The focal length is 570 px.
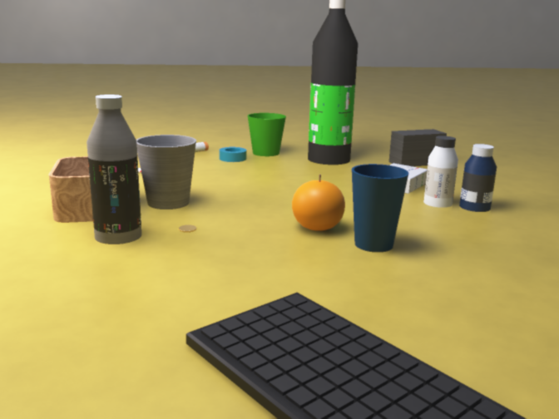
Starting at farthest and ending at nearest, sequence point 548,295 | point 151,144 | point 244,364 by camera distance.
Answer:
point 151,144
point 548,295
point 244,364

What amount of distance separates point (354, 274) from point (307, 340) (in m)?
0.182

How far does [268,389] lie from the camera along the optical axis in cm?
42.5

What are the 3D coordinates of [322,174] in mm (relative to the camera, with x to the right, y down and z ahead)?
(80, -64, 1062)

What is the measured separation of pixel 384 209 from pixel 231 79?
201.9 centimetres

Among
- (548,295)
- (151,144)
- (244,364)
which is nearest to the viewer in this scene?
(244,364)

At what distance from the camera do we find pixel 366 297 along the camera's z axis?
0.600m

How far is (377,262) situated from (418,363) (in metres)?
0.234

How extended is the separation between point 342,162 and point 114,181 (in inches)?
21.91

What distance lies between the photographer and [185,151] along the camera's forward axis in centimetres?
82.7

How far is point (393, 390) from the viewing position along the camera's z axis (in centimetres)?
42.2

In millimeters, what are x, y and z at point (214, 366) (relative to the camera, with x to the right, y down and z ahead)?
(-54, 129, 471)

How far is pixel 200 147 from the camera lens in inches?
47.42

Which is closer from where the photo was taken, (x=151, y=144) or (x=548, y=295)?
(x=548, y=295)

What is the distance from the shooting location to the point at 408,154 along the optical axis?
112.7cm

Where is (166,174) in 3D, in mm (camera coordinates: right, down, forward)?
(-163, -51, 826)

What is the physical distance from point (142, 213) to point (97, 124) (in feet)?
0.604

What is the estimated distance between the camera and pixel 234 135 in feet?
4.568

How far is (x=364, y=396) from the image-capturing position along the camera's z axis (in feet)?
1.376

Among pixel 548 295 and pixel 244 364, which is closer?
pixel 244 364

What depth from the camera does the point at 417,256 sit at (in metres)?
0.707

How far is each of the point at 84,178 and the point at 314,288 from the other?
36.2cm
